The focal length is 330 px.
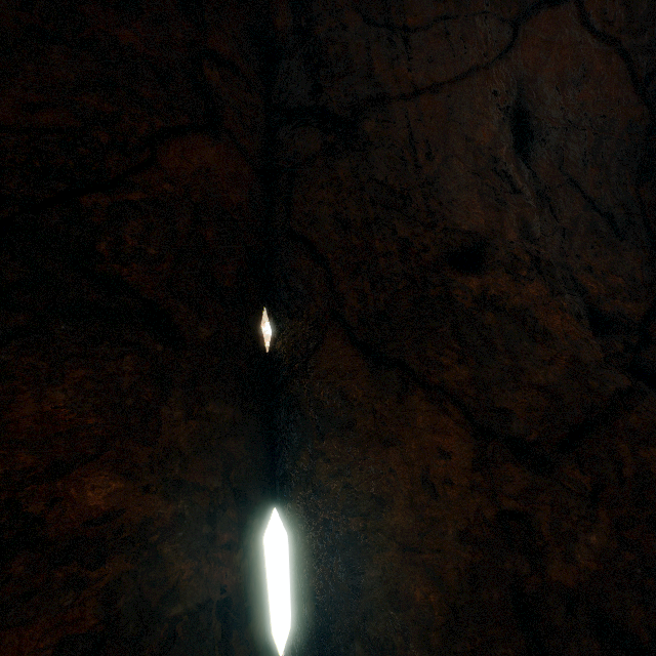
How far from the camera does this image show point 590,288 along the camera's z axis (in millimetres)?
2229

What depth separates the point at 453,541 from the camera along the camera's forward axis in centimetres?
121

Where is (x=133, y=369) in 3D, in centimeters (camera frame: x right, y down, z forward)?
(-72, 15, 121)

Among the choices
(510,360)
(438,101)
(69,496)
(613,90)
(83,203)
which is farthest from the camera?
(613,90)

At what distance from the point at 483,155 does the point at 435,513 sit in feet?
6.53

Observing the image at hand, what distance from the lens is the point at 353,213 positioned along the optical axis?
1.79 m

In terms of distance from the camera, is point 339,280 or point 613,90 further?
point 613,90

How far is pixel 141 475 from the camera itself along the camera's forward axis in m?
1.09

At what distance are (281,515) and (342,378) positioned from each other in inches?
28.6

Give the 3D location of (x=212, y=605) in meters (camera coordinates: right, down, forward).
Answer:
(-0.38, 0.90, 1.07)

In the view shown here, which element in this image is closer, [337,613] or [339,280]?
[337,613]

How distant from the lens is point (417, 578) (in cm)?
116

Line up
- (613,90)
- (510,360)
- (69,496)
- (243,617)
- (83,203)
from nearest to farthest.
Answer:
(69,496)
(243,617)
(83,203)
(510,360)
(613,90)

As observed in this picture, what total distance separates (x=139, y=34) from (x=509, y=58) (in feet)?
6.98

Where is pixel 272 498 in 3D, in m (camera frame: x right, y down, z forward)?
(-0.25, 0.78, 1.50)

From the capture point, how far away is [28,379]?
1072mm

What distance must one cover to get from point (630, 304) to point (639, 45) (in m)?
1.77

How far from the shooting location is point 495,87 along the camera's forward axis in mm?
2037

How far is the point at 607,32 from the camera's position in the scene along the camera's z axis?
2160 mm

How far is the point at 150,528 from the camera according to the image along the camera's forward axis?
1.04 meters

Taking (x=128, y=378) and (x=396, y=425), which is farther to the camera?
(x=396, y=425)

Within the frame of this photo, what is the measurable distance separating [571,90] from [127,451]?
327 cm

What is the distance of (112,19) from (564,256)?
2847mm
